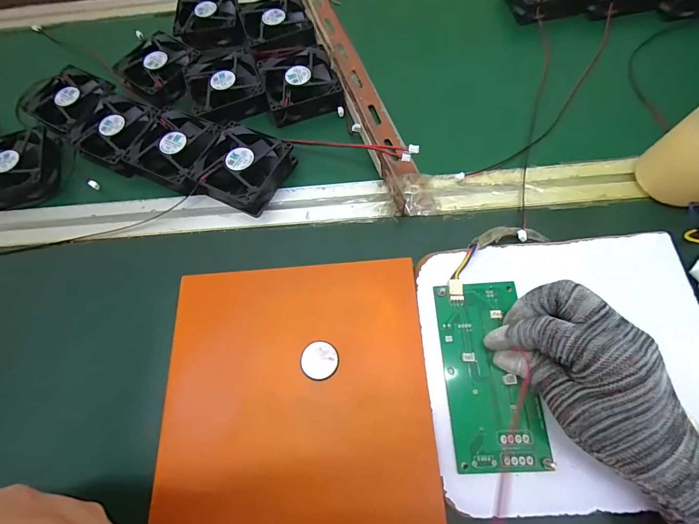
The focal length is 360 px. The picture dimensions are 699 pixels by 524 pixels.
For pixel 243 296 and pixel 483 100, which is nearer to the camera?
pixel 243 296

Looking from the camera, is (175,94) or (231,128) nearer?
(231,128)

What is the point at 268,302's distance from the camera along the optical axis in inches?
11.60

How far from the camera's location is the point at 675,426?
196mm

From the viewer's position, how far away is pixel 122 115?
39.4 cm

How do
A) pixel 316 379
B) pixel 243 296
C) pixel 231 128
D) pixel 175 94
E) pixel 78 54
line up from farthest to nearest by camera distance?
pixel 78 54 > pixel 175 94 > pixel 231 128 > pixel 243 296 > pixel 316 379

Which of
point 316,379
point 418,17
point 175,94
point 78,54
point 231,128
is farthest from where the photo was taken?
point 78,54

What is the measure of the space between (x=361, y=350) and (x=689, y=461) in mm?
199

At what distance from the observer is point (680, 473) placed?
0.630 feet

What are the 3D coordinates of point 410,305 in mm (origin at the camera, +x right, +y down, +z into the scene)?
(50, 36, 292)

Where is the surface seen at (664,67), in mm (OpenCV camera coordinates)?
(334, -206, 377)

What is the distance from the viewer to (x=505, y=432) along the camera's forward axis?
25.2 cm

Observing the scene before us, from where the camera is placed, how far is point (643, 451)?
0.195 meters

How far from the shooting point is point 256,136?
373 millimetres

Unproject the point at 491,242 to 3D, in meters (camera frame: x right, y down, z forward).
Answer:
(0.122, -0.016, 0.305)

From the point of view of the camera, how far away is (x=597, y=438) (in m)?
0.206

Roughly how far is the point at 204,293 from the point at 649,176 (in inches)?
16.02

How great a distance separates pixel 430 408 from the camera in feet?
0.858

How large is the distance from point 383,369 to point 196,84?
37.3 centimetres

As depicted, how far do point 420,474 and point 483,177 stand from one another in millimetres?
267

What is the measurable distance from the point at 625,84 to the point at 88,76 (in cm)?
61.7

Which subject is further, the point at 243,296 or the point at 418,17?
the point at 418,17

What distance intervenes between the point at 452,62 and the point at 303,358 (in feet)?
1.502
